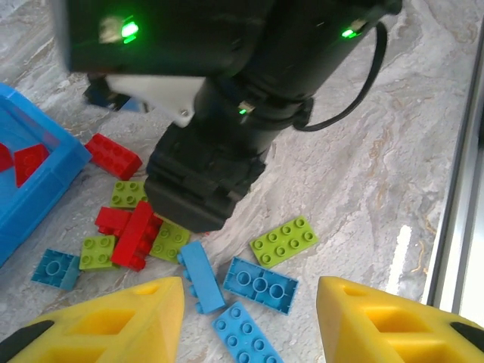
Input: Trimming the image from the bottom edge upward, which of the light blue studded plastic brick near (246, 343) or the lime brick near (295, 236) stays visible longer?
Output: The lime brick
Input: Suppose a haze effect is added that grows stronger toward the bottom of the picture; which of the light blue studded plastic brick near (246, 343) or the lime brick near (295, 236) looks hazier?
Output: The light blue studded plastic brick
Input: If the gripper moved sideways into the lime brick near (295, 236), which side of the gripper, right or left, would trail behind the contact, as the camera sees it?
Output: Left
